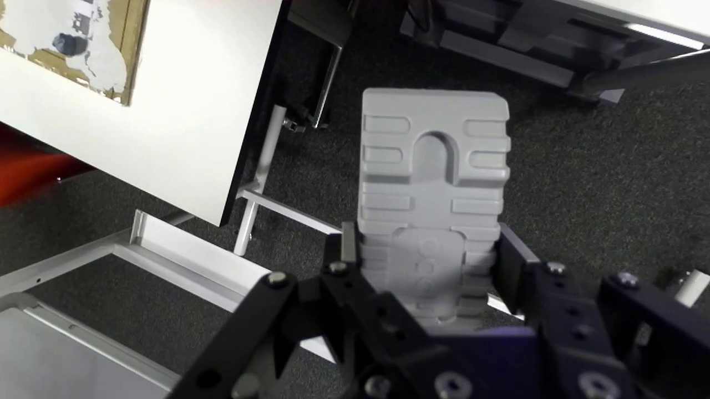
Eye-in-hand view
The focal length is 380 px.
The z-distance from the camera to the brown board @ <130, 61> is 0.553 m.
Between the light grey ribbed eraser @ <434, 205> and the surface at <635, 165>, the one lying at greater depth is the surface at <635, 165>.
The distance from the camera to the surface at <343, 152> is 1.270 m.
